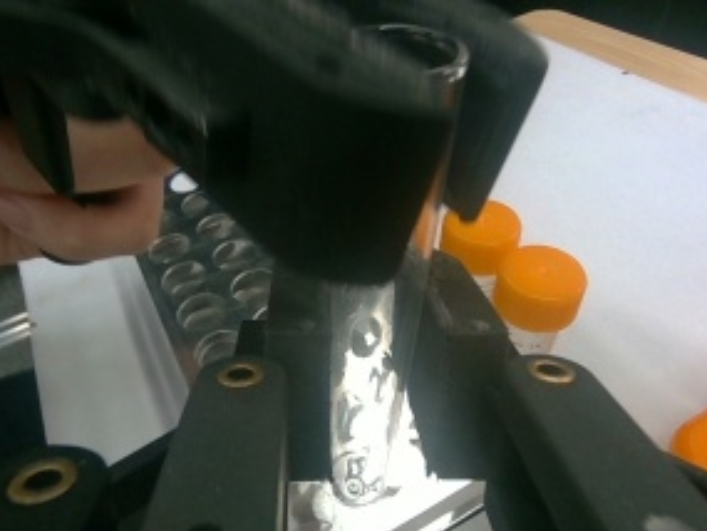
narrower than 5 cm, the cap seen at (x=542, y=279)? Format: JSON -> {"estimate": true}
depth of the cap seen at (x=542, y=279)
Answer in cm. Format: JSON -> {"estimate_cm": 12.9}
